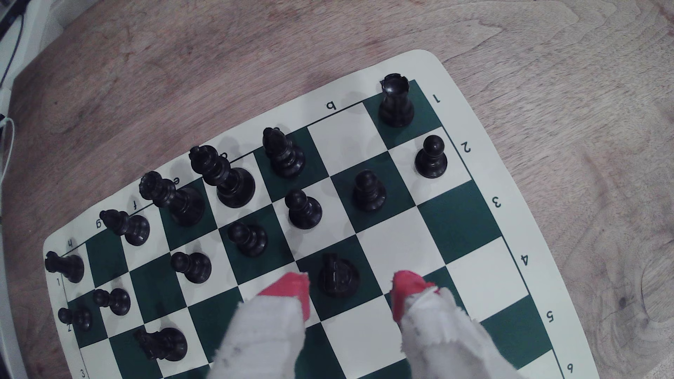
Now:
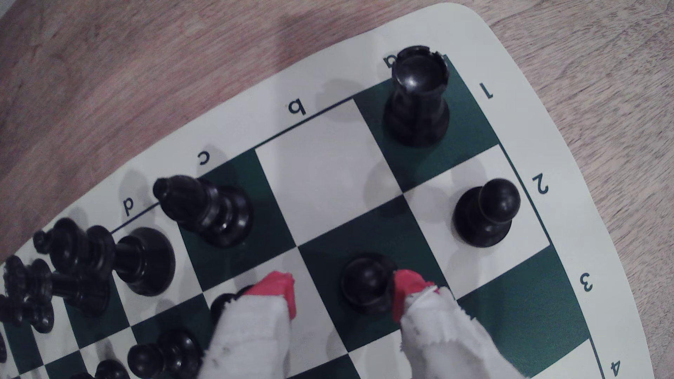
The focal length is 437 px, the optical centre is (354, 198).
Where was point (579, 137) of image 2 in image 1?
[492, 123]
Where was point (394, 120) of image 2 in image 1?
[383, 111]
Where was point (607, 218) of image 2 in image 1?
[510, 168]
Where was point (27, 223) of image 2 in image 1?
[130, 172]
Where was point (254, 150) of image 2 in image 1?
[306, 127]
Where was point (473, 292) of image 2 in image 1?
[425, 202]
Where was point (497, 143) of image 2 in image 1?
[441, 126]
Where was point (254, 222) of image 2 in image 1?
[305, 164]
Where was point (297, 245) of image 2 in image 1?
[329, 176]
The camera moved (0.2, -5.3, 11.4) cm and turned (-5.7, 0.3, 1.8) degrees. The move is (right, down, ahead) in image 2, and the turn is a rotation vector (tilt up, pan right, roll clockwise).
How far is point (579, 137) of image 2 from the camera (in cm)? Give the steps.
Match in image 1: (492, 123)
Lens distortion: too large to triangulate
Depth: about 13.6 cm
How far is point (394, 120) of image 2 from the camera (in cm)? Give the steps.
Match in image 1: (383, 111)
Lens distortion: small
Without the rotation = (383, 111) rotated by (5.7, -0.3, -1.8) degrees = (378, 64)
Shift in y = 64 - 120 = -56 px
Pixels from centre = 64 - 198 = -134 px
Depth = (focal length * move down - pixels from centre * move ahead) / shift = (437 * (-5.3) - (-134) * 11.4) / (-56) = (-2316.1 - (-1527.6)) / (-56) = -788.5 / (-56) = 14.1 cm
